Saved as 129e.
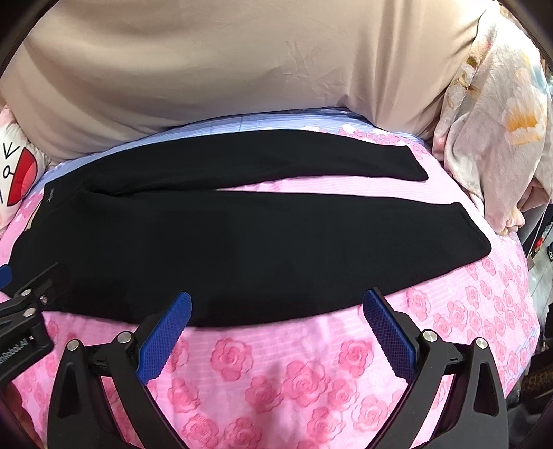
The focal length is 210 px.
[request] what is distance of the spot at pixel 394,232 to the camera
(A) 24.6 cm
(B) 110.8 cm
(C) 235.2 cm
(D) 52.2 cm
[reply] A
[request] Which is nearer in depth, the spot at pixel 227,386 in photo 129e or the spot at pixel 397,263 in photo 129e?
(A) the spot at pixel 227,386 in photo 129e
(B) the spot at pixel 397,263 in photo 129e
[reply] A
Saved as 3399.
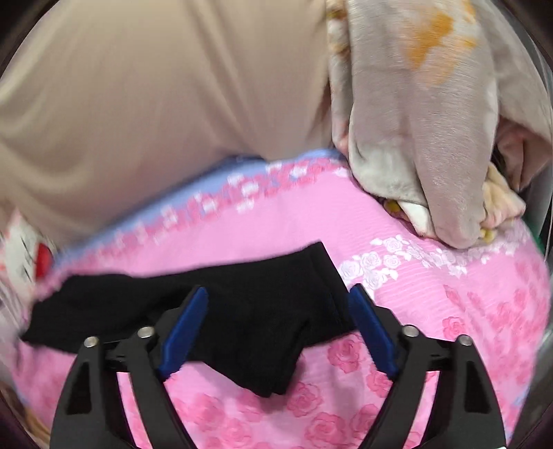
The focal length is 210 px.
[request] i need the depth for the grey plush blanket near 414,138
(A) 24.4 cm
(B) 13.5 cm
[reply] A
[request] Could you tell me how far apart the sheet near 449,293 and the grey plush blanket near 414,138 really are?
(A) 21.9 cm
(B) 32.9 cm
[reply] A
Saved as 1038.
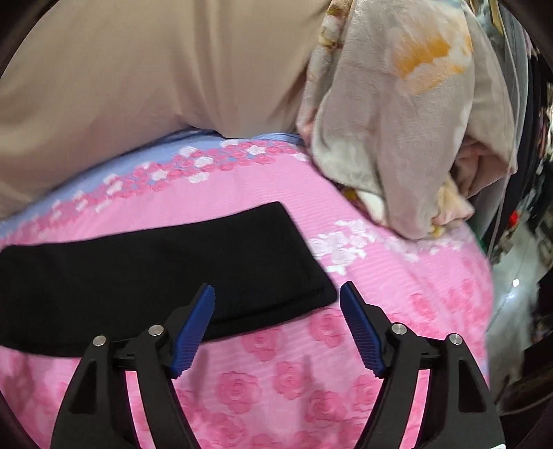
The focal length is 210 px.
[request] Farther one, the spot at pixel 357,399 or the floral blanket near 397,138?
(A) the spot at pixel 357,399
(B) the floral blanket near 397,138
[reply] B
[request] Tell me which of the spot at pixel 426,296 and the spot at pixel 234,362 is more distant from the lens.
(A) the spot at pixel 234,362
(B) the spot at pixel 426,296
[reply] B
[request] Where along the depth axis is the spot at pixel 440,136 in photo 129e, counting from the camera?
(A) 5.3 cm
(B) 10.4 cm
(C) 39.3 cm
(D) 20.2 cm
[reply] C
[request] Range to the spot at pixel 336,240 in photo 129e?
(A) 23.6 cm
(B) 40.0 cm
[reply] A
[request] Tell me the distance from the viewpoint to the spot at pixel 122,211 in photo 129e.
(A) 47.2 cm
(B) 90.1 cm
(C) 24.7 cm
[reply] C
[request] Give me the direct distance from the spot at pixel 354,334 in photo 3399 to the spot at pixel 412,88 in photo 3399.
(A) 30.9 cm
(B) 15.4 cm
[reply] A
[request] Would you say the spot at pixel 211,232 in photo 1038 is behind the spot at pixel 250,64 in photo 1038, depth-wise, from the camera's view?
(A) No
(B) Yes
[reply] A
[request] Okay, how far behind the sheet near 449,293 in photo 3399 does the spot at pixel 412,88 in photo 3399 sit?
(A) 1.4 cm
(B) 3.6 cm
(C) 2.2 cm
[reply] B
